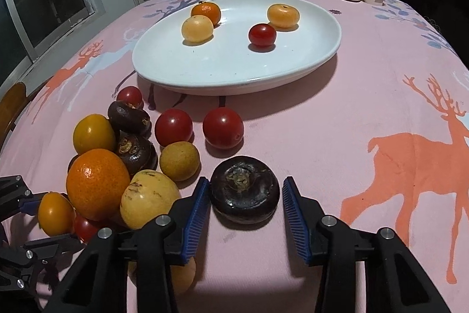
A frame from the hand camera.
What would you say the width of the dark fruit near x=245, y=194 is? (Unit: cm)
It's about 4 cm across.

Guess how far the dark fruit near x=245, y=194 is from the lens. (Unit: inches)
Around 4 in.

